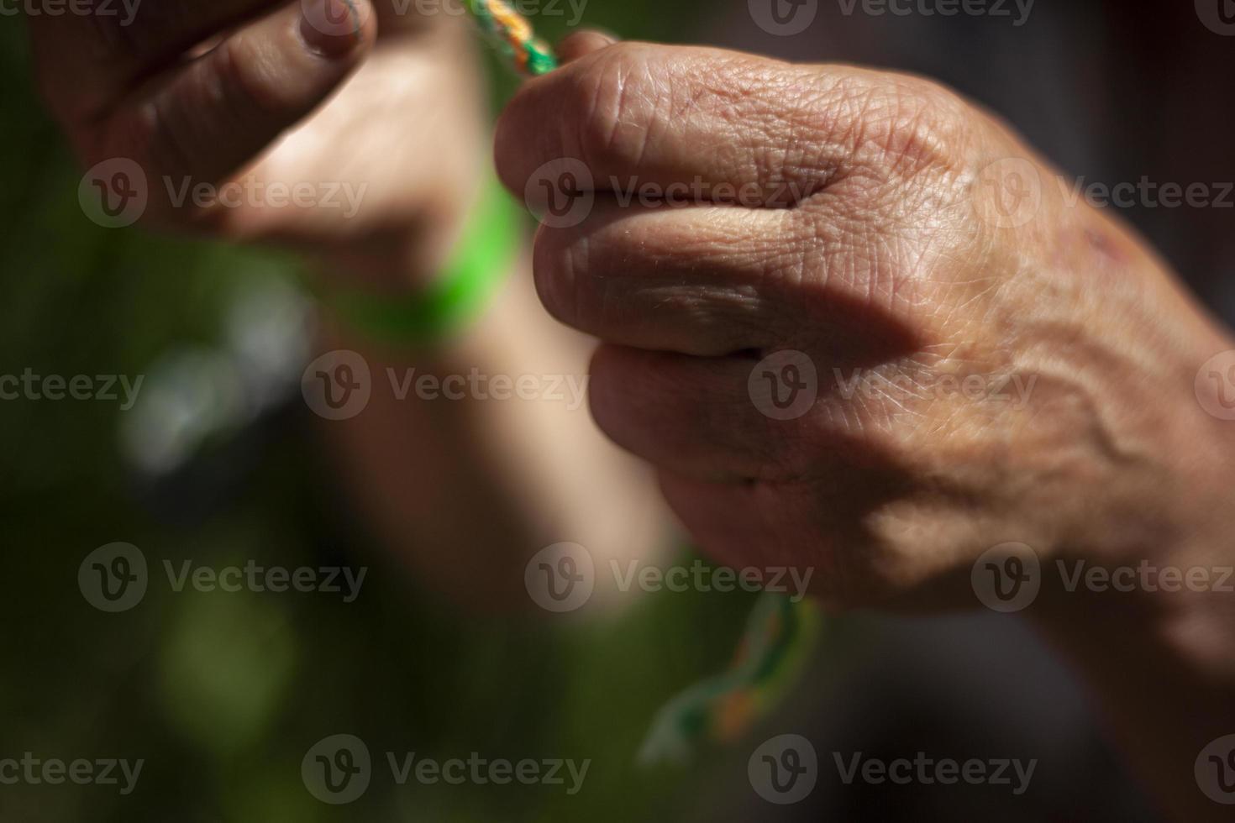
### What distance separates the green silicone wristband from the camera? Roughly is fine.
About 11in

